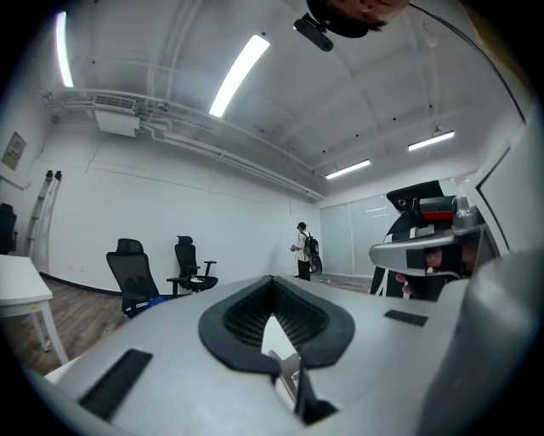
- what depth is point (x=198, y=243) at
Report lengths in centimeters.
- Roughly 217.6 cm
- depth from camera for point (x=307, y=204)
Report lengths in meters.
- Roughly 4.717 m
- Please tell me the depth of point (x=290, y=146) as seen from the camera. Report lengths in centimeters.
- Roughly 344.6 cm
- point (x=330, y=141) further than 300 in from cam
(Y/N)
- N
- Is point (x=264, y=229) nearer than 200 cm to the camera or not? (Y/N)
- N
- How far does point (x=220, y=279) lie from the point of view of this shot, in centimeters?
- Roughly 232.3 cm
